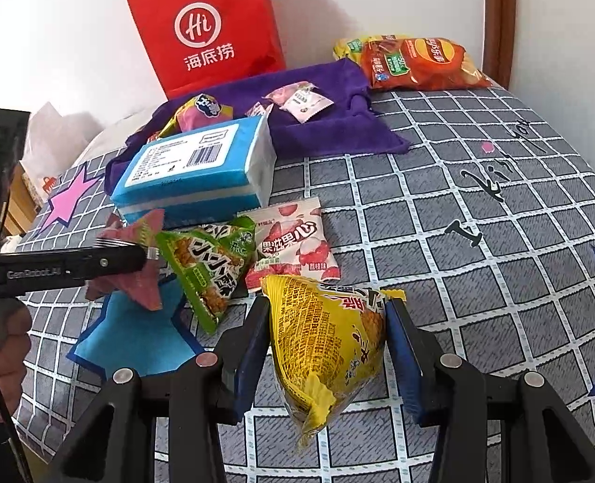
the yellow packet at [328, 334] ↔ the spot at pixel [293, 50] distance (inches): 23
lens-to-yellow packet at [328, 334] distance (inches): 4
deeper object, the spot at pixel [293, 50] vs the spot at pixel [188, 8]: spot at pixel [293, 50]
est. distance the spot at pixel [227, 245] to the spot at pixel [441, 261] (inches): 6
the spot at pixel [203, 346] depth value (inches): 7
